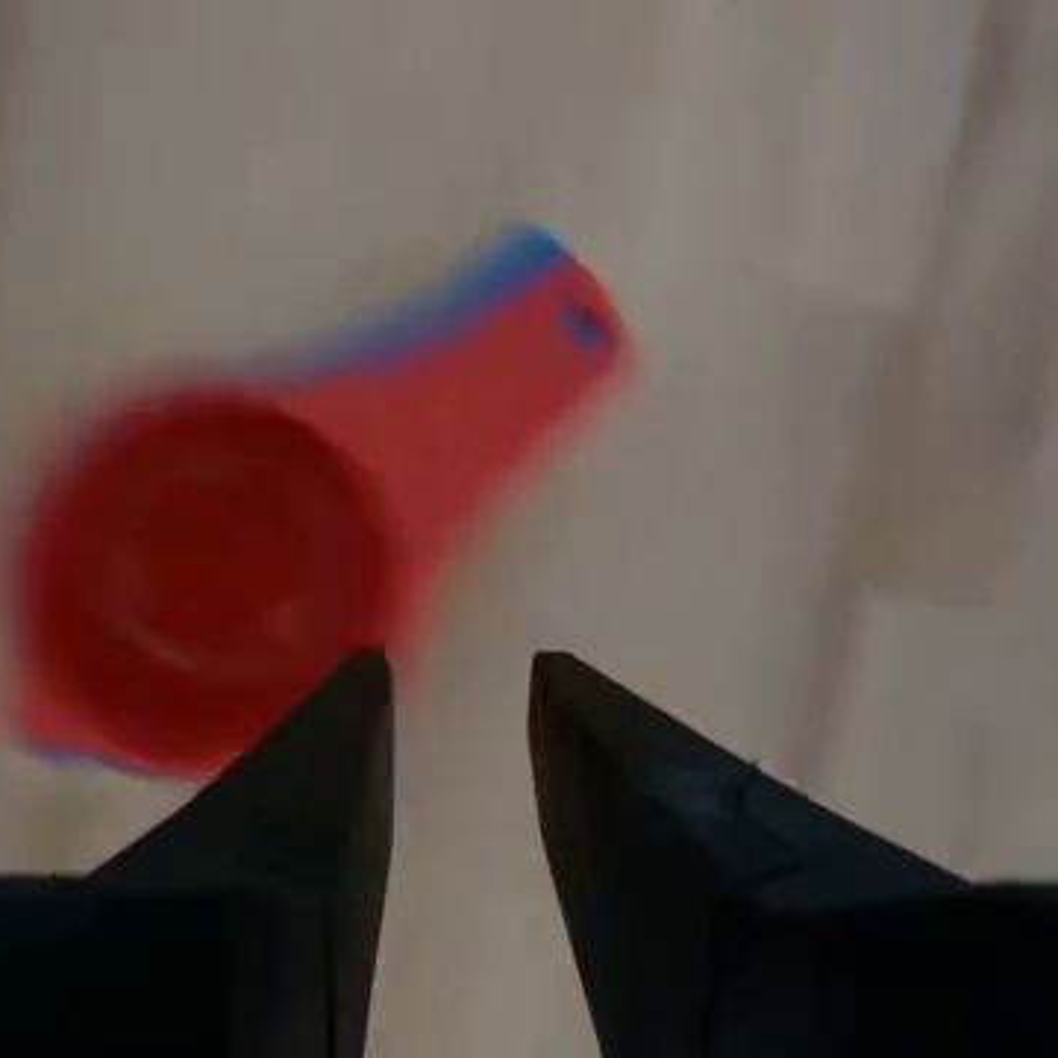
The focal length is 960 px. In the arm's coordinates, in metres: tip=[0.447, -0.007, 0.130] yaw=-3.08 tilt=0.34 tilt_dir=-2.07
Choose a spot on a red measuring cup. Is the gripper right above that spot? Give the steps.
Red measuring cup: at (192, 574)
Going straight down, the gripper lands at: (335, 582)
Error right in the image ≈ -0.036 m
Error up in the image ≈ 0.003 m
Image right, in the arm's axes = (cos(yaw), sin(yaw)) = (cos(-3.08), sin(-3.08)) = (-0.998, -0.062)
Image up, in the arm's axes = (-sin(yaw), cos(yaw)) = (0.062, -0.998)
Move = error right * image right + error up * image up = -0.036 * (-0.998, -0.062) + 0.003 * (0.062, -0.998) = (0.036, -0.001) m
Target = tip + move = (0.447, -0.007) + (0.036, -0.001) = (0.483, -0.008) m
Length of the move = sqrt(0.036^2 + (-0.001)^2) = 0.036 m
Lined up (within 0.02 m)? 0.036 >= 0.02, so no
